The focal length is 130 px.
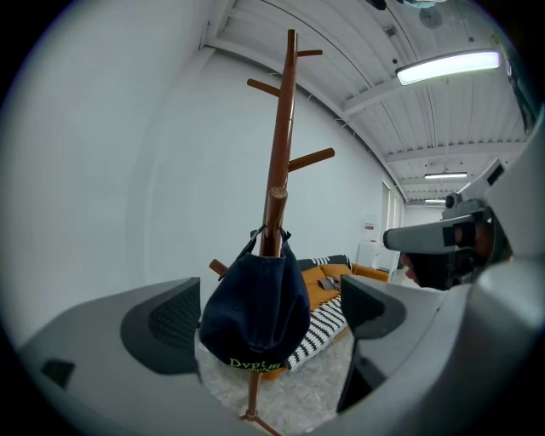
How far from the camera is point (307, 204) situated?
128.7 centimetres

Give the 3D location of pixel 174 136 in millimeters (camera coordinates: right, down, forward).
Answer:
(-702, -580, 687)

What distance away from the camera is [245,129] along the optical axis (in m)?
0.946

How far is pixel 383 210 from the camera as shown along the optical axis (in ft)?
9.171

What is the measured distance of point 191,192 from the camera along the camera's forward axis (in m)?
0.790

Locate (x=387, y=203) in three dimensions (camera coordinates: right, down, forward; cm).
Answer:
(345.5, -45.4, 310.0)

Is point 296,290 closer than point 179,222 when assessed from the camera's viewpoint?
Yes

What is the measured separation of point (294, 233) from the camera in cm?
121.7

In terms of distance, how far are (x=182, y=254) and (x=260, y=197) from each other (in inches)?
28.71

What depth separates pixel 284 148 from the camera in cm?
19.9

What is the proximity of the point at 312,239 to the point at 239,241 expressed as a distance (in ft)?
2.525

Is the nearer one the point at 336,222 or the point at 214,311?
the point at 214,311

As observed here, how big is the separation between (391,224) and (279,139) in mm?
5026

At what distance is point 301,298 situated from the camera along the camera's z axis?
0.116m

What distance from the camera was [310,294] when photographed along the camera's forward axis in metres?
0.905

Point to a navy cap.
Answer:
(256,311)

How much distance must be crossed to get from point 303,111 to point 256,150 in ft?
2.874

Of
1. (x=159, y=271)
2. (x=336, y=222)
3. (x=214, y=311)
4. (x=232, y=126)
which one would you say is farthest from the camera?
(x=336, y=222)

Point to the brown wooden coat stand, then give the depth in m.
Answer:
(281, 137), 0.198 m
